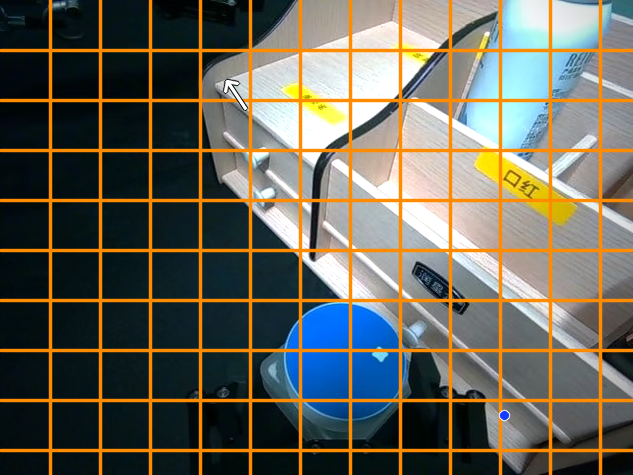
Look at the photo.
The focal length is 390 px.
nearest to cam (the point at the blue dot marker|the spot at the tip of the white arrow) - the point at the blue dot marker
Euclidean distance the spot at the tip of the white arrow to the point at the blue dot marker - 10.0 inches
